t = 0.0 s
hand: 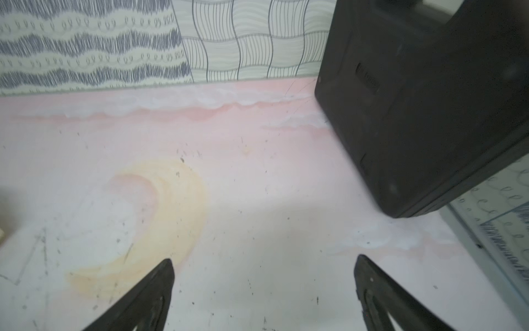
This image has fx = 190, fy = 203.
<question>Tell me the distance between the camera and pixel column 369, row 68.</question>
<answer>About 19.4 centimeters.</answer>
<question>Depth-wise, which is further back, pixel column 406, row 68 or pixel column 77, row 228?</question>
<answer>Pixel column 77, row 228.</answer>
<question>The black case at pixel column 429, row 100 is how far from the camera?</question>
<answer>About 13.8 centimeters.</answer>
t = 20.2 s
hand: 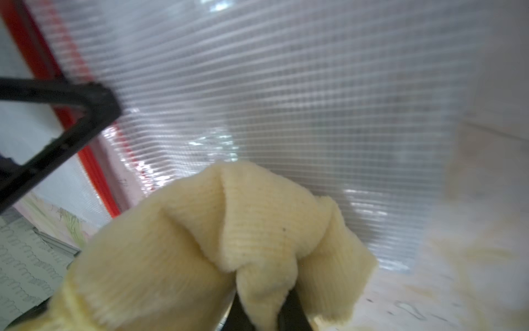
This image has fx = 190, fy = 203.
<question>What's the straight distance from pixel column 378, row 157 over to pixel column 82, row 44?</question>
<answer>About 15.4 centimeters.</answer>
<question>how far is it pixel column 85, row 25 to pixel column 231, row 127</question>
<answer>About 8.6 centimeters.</answer>
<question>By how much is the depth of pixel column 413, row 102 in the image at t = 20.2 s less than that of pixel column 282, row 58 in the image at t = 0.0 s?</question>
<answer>33.5 centimeters.</answer>
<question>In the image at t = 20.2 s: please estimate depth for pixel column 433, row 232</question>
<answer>About 8.5 centimeters.</answer>
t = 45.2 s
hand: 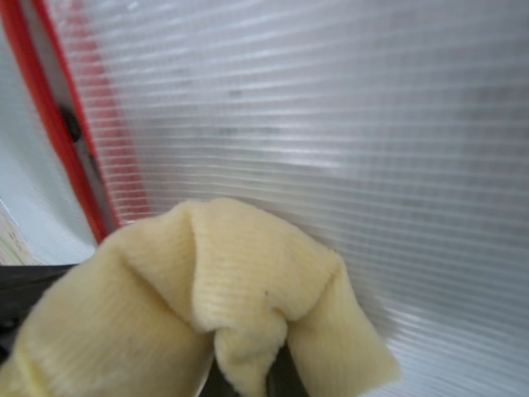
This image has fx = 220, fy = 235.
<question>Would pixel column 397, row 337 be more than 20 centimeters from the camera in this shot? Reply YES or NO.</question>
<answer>NO.</answer>
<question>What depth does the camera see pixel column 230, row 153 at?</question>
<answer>About 7.2 centimeters.</answer>
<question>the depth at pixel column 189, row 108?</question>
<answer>About 6.8 centimeters.</answer>
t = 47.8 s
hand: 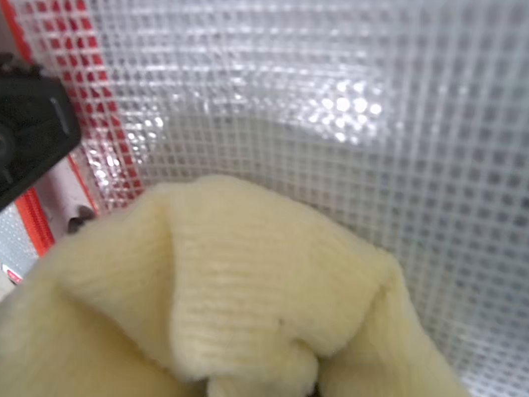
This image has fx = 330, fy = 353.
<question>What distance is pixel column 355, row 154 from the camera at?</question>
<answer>About 6.5 centimeters.</answer>
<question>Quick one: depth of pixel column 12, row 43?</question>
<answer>About 8.4 centimeters.</answer>
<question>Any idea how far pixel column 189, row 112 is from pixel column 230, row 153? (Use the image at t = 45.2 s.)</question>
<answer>About 1.7 centimeters.</answer>
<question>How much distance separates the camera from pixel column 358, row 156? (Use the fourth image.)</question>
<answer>About 6.5 centimeters.</answer>
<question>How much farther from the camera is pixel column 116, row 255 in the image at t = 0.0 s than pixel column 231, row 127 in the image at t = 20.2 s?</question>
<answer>9.4 centimeters.</answer>
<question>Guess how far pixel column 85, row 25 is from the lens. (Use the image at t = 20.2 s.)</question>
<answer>About 9.1 centimeters.</answer>
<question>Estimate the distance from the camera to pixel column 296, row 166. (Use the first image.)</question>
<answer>About 25.3 centimeters.</answer>
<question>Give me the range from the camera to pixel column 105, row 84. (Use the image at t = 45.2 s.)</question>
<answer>About 7.2 centimeters.</answer>
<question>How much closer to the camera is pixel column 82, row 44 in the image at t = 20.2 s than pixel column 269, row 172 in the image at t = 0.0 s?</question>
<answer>15.0 centimeters.</answer>
